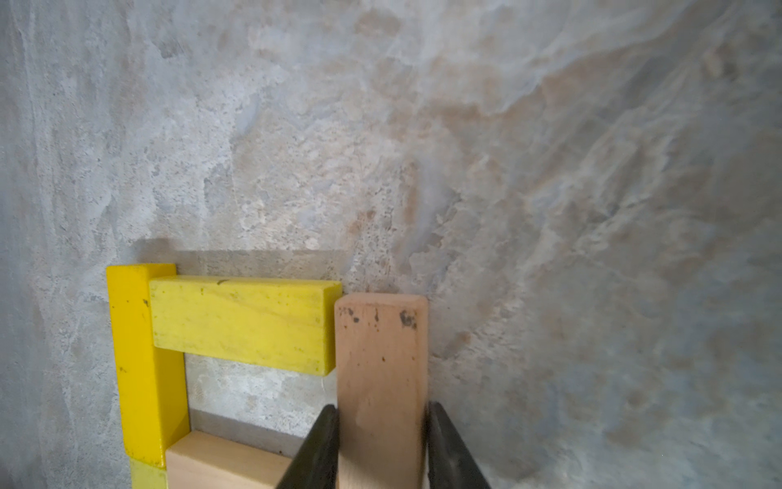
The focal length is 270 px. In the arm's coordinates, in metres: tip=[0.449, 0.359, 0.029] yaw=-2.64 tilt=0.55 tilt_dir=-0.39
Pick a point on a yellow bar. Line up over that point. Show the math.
Yellow bar: pixel (142, 474)
Where the gripper would land: (380, 415)
Error right in the picture ≈ -0.127 m
Error up in the picture ≈ -0.056 m
Picture right, in the arm's axes = (cos(yaw), sin(yaw)) = (cos(-2.64), sin(-2.64)) = (-0.877, -0.481)
Picture up, in the arm's axes = (-sin(yaw), cos(yaw)) = (0.481, -0.877)
Move = error right × picture right + error up × picture up = -0.127 × (-0.877, -0.481) + (-0.056) × (0.481, -0.877) = (0.084, 0.110) m
Target = tip + move = (0.449, 0.359) + (0.084, 0.110) = (0.533, 0.469) m
Distance to move = √(0.084² + 0.110²) = 0.138 m
Lined up to begin with (within 0.02 m)? 0.138 ≥ 0.02, so no
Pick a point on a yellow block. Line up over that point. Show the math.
Yellow block: pixel (262, 321)
Where the gripper would land: (380, 415)
Error right in the picture ≈ -0.045 m
Error up in the picture ≈ 0.028 m
Picture right, in the arm's axes = (cos(yaw), sin(yaw)) = (cos(-2.64), sin(-2.64)) = (-0.877, -0.481)
Picture up, in the arm's axes = (-sin(yaw), cos(yaw)) = (0.481, -0.877)
Move = error right × picture right + error up × picture up = -0.045 × (-0.877, -0.481) + 0.028 × (0.481, -0.877) = (0.053, -0.003) m
Target = tip + move = (0.449, 0.359) + (0.053, -0.003) = (0.502, 0.356) m
Distance to move = √(0.053² + (-0.003)²) = 0.053 m
Lined up to begin with (within 0.02 m)? 0.053 ≥ 0.02, so no
